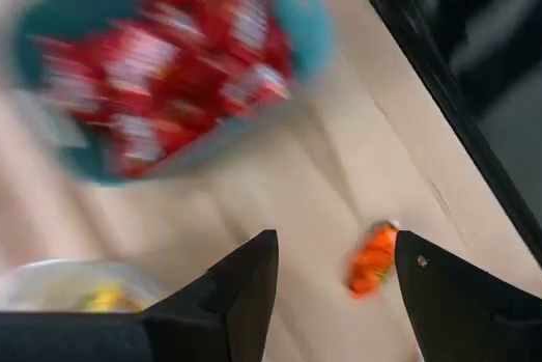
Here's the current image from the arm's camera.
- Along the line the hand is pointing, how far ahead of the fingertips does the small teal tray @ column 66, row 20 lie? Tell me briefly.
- About 17.3 centimeters, forward only.
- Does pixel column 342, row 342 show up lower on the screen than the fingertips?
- Yes.
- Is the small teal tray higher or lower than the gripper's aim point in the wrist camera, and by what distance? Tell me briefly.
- Moving 8.9 centimeters up aligns it.
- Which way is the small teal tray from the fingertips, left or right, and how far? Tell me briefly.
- Probably 18.9 centimeters to the left.
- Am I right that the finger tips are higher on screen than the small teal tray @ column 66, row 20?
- No.
